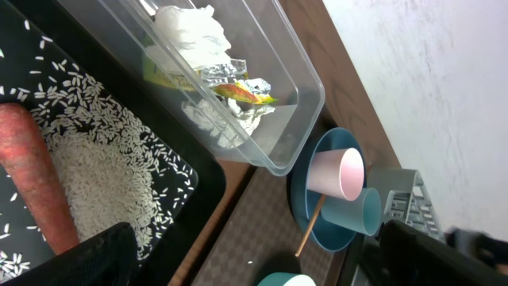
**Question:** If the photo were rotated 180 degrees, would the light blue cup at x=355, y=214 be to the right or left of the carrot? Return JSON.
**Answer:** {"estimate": "left"}

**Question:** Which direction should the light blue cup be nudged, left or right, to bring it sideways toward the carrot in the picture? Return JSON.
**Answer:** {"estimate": "left"}

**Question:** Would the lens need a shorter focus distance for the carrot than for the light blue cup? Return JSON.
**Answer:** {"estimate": "yes"}

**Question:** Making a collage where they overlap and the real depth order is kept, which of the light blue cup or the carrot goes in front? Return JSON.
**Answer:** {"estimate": "the carrot"}

